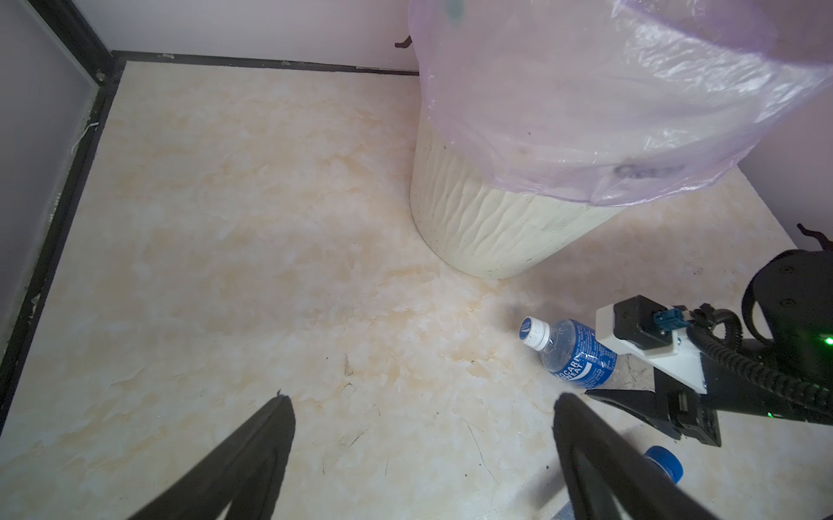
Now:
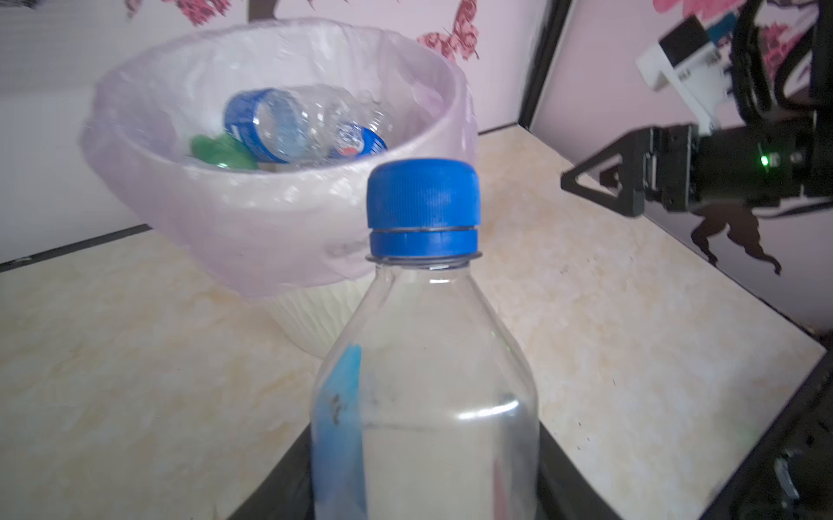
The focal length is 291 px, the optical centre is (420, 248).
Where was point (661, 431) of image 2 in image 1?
[758, 459]
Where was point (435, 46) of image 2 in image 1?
out of view
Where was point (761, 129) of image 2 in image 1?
moved
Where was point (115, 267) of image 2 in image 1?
[257, 98]
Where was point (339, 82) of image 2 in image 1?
out of view
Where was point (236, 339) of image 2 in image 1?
[368, 214]
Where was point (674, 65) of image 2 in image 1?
moved
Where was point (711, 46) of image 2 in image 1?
moved
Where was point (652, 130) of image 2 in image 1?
moved
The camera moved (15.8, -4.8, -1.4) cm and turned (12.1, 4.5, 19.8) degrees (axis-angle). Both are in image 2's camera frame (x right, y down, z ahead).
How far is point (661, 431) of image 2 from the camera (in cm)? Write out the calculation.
Match in image 1: (758, 459)
Lens distortion: small, but non-square pixels can throw off triangulation
Estimated depth ≈ 36.1 cm
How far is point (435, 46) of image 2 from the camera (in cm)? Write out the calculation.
Match in image 1: out of view, so can't triangulate
Estimated depth ≈ 62.8 cm
